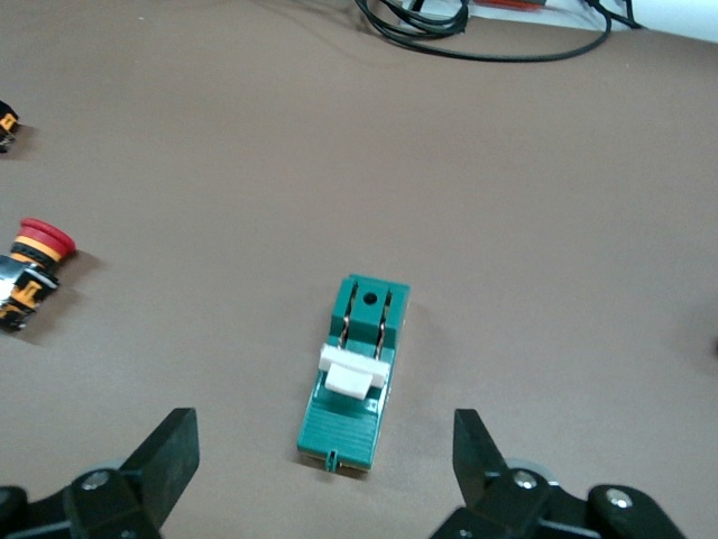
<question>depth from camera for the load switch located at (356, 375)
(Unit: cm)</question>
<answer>The range from the camera to the load switch located at (356, 375) is 23.4 centimetres.</answer>
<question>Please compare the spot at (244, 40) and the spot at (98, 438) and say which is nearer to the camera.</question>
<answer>Between the spot at (244, 40) and the spot at (98, 438), the one closer to the camera is the spot at (98, 438).</answer>
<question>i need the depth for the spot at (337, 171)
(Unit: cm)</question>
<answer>From the look of it, the spot at (337, 171) is 38.9 centimetres from the camera.</answer>
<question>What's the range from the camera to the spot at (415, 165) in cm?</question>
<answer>The spot at (415, 165) has a depth from the camera of 39.1 centimetres.</answer>
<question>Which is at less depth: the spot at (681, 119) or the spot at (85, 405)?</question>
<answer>When the spot at (681, 119) and the spot at (85, 405) are compared by distance to the camera, the closer is the spot at (85, 405).</answer>
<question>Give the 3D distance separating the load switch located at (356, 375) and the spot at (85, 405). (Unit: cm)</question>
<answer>The 3D distance between the load switch located at (356, 375) and the spot at (85, 405) comes to 18.6 centimetres.</answer>
